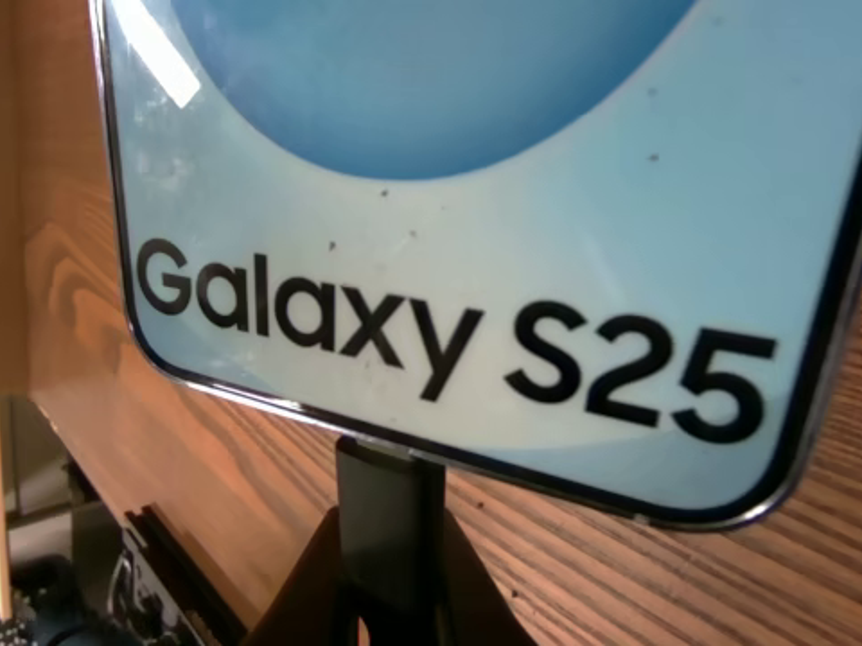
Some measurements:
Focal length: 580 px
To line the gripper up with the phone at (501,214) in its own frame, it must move 6.0 centimeters up.
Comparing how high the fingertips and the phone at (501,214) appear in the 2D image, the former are lower.
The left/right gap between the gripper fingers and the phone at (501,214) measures 0.9 centimeters right.
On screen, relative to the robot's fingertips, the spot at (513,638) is lower.
